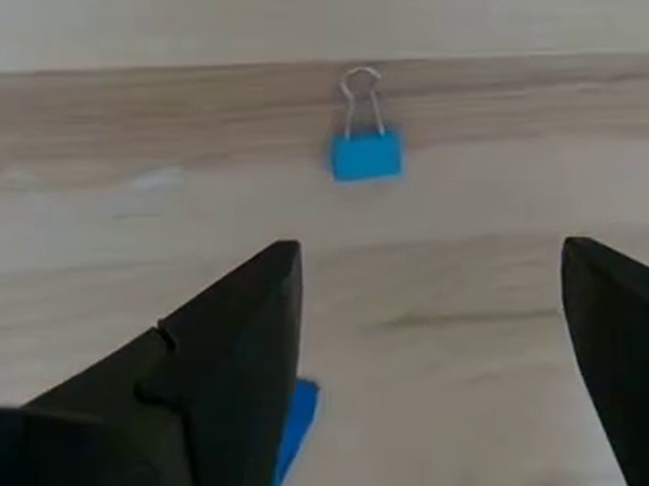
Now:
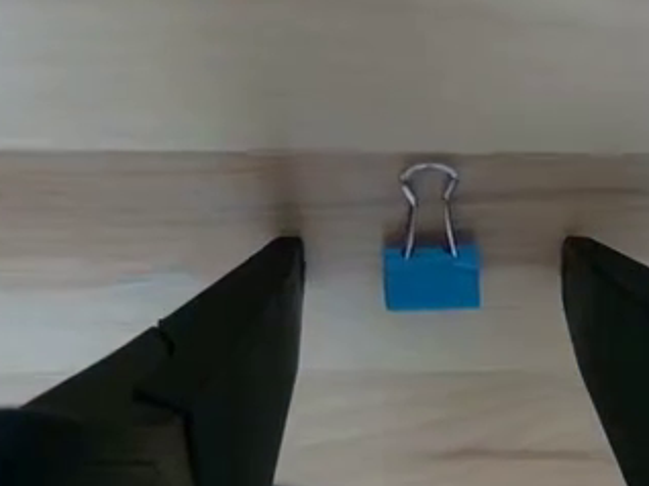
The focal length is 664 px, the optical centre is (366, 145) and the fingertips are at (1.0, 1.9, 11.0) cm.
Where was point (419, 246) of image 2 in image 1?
[357, 130]
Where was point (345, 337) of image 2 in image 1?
[306, 206]
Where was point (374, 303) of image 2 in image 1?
[326, 177]
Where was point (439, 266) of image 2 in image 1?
[372, 145]
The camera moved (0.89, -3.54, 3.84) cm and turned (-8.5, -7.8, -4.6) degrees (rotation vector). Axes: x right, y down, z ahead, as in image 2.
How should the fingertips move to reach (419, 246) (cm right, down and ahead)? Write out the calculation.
Match in image 1: (357, 130)
Lens distortion: small
Without the rotation = (357, 130) rotated by (8.5, 7.8, 4.6) degrees = (454, 33)
Parallax in y = 33 - 246 = -213 px
Pixels from centre = 33 - 145 = -112 px
Depth = (focal length × move down - pixels from centre × move ahead) / parallax = (664 × (-3.54) - (-112) × 3.84) / (-213) = (-2350.56 - (-430.08)) / (-213) = -1920.48 / (-213) = 9.0 cm
Right of the camera = (x - centre x) × depth / focal length = (419 - 366) × 9.0 / 664 = 0.7 cm
Down from the camera = (y - centre y) × depth / focal length = (246 - 145) × 9.0 / 664 = 1.4 cm
Offset = (right, down, depth) - fingertips = (0.7, 1.4, 9.0) - (1.0, 1.9, 11.0) = (-0.3, -0.5, -2.0) cm
Would the fingertips close on that exact spot? maybe
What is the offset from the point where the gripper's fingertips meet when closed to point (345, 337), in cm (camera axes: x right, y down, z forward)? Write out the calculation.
Match in image 1: (306, 206)
Lens distortion: small
Without the rotation = (306, 206) rotated by (8.5, 7.8, 4.6) degrees = (396, 106)
Parallax in y = 106 - 337 = -231 px
Pixels from centre = 106 - 145 = -39 px
Depth = (focal length × move down - pixels from centre × move ahead) / parallax = (664 × (-3.54) - (-39) × 3.84) / (-231) = (-2350.56 - (-149.76)) / (-231) = -2200.8 / (-231) = 9.5 cm
Right of the camera = (x - centre x) × depth / focal length = (345 - 366) × 9.5 / 664 = -0.3 cm
Down from the camera = (y - centre y) × depth / focal length = (337 - 145) × 9.5 / 664 = 2.7 cm
Offset = (right, down, depth) - fingertips = (-0.3, 2.7, 9.5) - (1.0, 1.9, 11.0) = (-1.3, 0.8, -1.5) cm
Would the fingertips close on that exact spot? yes
